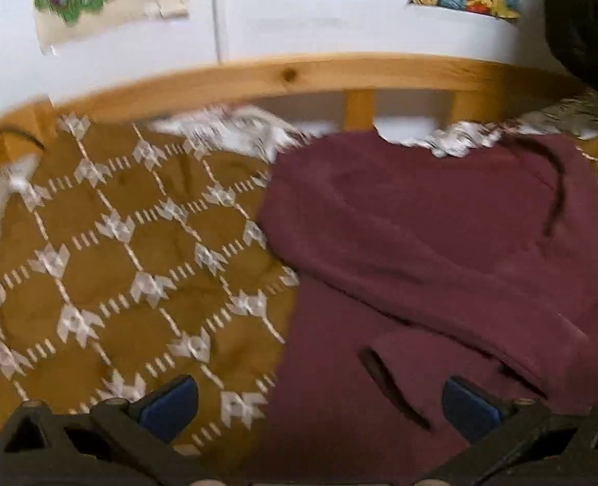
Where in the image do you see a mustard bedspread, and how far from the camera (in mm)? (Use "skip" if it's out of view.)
(120, 257), 321 millimetres

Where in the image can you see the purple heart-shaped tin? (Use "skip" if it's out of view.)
skip

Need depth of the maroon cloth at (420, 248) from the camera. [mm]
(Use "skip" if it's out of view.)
approx. 389 millimetres

